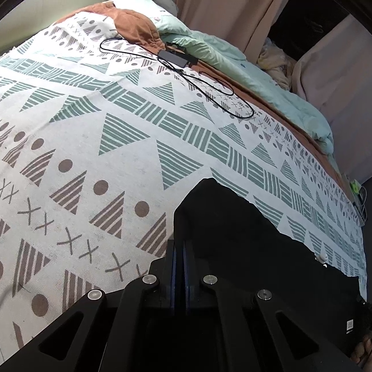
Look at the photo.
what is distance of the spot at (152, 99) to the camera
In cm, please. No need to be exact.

27 centimetres

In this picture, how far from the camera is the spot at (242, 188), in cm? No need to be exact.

25 centimetres

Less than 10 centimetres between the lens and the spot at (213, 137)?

no

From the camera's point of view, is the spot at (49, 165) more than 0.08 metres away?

yes

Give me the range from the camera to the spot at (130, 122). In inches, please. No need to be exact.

9 inches

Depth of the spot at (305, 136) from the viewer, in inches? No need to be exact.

26 inches

